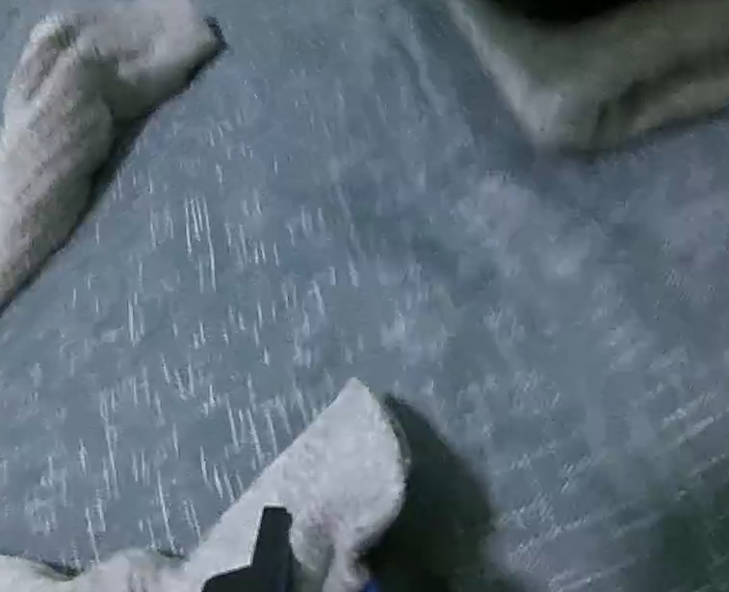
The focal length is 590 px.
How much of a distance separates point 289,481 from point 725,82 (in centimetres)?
19.0

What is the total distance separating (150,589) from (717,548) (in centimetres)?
13.8

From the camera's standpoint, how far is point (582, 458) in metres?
0.13

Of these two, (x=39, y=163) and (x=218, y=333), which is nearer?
(x=218, y=333)

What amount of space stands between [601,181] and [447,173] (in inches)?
2.00

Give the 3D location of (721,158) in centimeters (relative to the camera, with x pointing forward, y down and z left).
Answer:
(16.4, -4.8, -11.6)

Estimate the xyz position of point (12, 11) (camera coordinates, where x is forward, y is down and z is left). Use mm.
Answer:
(548, -353, 399)

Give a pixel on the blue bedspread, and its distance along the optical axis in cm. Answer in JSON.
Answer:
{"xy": [662, 342], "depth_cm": 13.7}

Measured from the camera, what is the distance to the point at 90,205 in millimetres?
269

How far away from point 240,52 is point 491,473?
260mm

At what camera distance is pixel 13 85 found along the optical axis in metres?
0.27

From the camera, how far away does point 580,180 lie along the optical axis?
17.6cm

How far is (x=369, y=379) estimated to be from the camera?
0.16 metres

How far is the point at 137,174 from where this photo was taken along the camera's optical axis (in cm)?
26.7

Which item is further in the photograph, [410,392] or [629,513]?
[410,392]

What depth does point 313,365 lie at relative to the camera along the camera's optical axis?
17.0 centimetres

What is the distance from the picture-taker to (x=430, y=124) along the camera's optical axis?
0.687ft

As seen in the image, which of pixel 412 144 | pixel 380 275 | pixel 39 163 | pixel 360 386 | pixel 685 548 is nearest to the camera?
pixel 685 548
